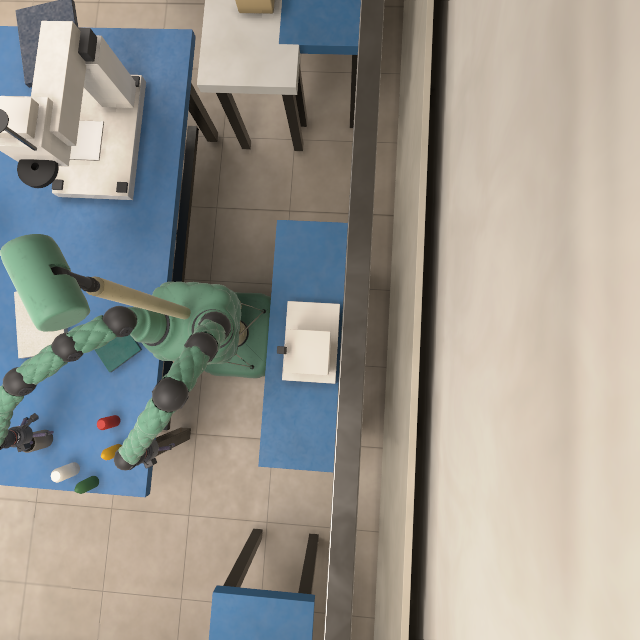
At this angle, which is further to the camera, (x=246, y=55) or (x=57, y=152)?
(x=246, y=55)

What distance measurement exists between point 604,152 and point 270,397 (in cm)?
154.0

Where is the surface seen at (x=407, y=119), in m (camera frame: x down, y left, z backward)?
(-1.115, -0.486, -2.297)

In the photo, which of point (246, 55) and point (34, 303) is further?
point (246, 55)

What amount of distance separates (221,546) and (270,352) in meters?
1.471

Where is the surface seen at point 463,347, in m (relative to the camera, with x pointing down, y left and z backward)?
(0.091, -0.473, -1.361)

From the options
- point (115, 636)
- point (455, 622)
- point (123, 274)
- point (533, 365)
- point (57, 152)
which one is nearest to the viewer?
point (533, 365)

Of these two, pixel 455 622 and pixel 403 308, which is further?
pixel 403 308

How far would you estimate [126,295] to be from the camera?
1.194 meters

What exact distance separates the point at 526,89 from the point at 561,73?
174mm

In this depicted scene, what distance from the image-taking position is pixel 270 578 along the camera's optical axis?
2536 mm

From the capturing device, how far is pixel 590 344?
66.5cm

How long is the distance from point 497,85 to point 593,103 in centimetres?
57.2

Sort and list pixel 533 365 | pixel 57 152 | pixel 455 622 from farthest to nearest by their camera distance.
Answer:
pixel 57 152 → pixel 455 622 → pixel 533 365

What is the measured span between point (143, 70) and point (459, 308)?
1.955 meters

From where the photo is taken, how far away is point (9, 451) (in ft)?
6.328

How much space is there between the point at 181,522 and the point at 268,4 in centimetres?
294.5

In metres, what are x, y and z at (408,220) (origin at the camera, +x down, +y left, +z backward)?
(-0.489, -0.435, -2.029)

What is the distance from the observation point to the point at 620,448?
0.581 metres

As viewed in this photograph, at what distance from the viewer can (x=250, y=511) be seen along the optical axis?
2.582 meters

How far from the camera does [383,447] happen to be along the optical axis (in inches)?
99.98

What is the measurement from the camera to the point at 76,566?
2603mm

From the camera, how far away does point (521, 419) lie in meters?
0.900
